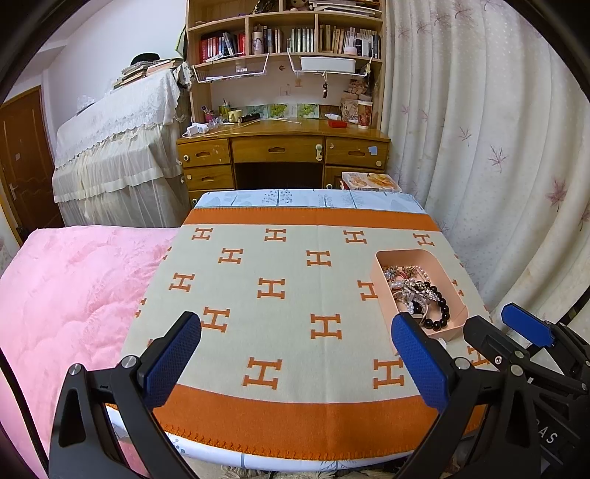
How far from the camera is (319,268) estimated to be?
1.362ft

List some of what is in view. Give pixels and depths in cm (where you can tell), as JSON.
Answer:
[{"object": "wooden desk", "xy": [284, 147], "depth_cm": 108.8}, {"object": "black bead bracelet", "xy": [439, 317]}, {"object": "curtain", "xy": [490, 147]}, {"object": "pink bed", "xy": [70, 295]}, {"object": "pink tray", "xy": [384, 262]}]

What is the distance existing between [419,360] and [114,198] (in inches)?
68.63

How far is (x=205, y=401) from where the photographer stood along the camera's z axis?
0.232 meters

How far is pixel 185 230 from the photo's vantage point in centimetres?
51.3

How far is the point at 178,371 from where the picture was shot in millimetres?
80

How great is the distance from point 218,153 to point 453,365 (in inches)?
50.88

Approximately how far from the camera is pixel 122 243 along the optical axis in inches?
26.85

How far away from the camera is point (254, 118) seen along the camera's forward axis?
53.71 inches

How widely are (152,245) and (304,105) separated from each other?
1345 mm

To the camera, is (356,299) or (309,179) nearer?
(356,299)

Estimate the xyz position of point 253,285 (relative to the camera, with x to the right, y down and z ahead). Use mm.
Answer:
(-69, 61, 385)

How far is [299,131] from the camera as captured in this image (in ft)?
3.416

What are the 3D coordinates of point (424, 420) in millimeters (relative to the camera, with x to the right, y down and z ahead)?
(172, 224, 197)

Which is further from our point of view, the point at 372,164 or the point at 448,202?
the point at 372,164

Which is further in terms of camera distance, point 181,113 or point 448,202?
point 181,113

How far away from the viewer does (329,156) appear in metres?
1.095

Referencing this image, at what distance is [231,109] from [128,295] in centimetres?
144.8
